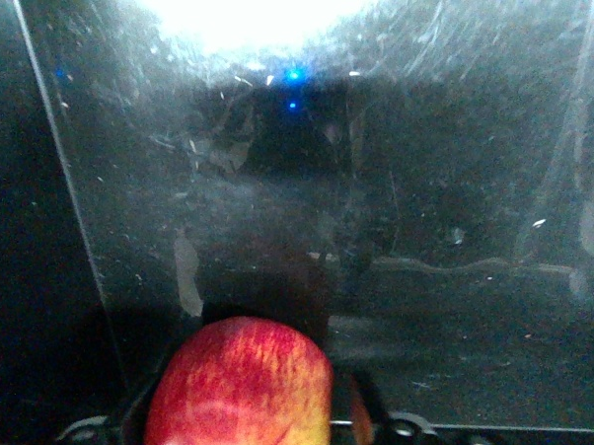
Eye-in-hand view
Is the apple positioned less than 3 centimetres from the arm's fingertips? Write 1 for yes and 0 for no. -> 0
